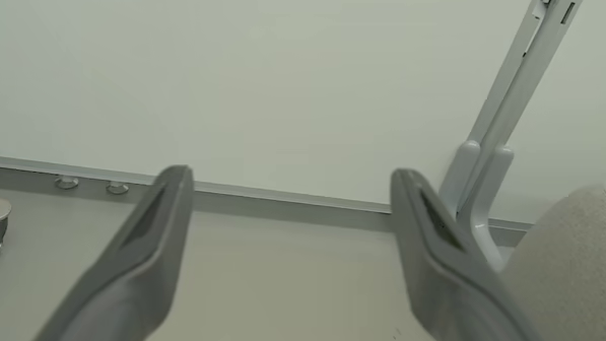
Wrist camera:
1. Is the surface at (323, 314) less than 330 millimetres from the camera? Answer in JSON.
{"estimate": false}
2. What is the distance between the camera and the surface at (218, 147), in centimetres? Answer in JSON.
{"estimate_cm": 81.4}
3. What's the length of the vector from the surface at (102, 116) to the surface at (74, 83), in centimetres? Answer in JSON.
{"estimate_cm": 6.4}
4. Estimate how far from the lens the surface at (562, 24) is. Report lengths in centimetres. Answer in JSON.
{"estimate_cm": 78.4}
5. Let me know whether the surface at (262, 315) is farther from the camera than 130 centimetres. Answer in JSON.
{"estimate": false}
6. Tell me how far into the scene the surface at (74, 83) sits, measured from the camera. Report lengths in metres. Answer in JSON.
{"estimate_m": 0.713}
